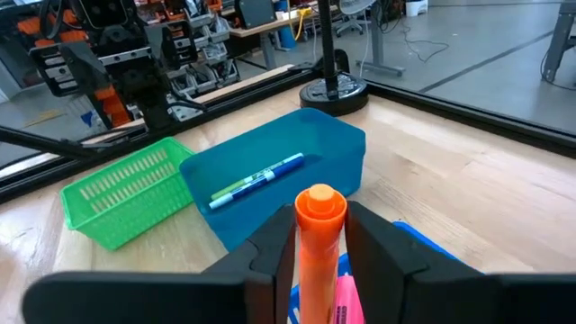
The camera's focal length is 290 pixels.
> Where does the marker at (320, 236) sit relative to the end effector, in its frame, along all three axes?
right by 0.1 centimeters, down by 0.7 centimeters, back by 0.5 centimeters
